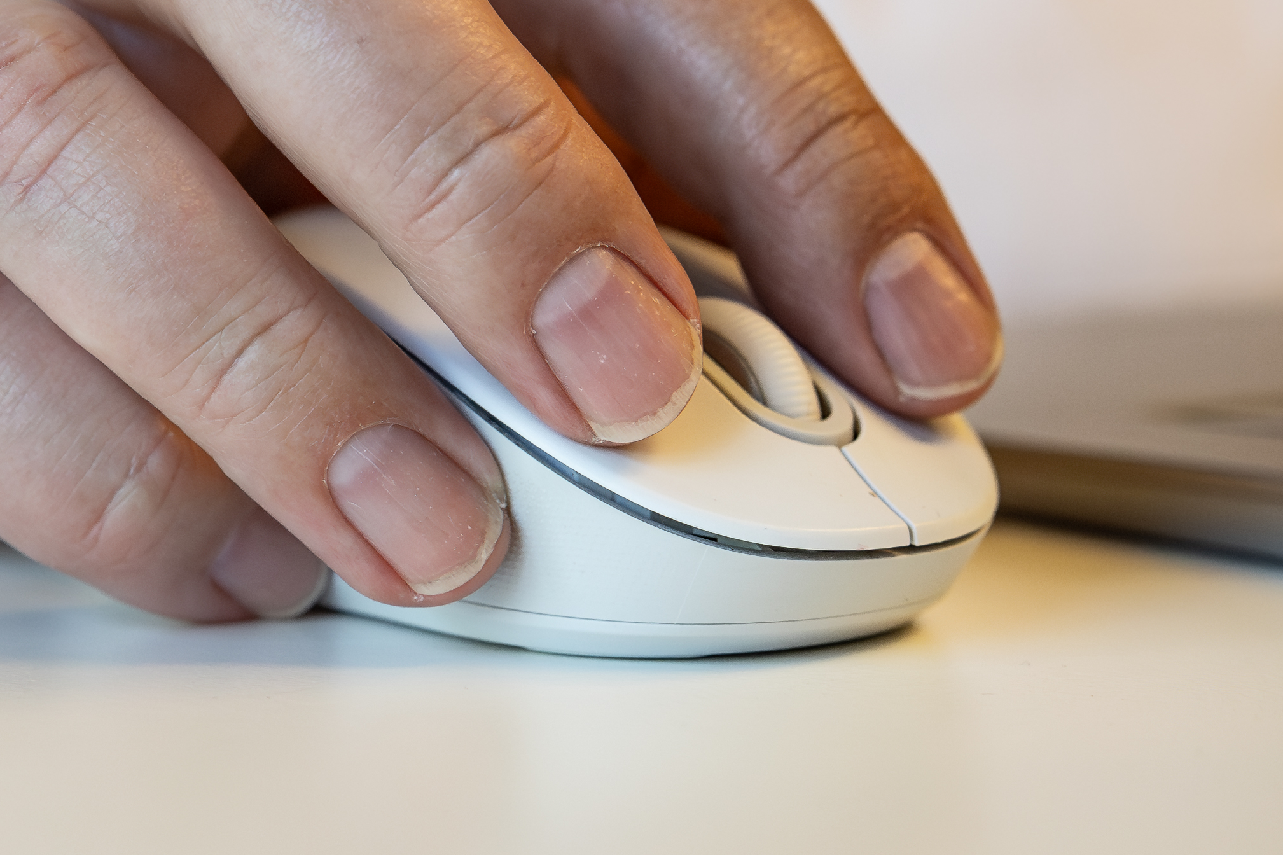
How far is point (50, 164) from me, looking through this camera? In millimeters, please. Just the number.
243
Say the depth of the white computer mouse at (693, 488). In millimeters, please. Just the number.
238
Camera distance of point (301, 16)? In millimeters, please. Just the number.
236
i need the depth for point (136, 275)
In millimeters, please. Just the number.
241
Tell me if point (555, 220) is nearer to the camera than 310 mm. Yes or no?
Yes.
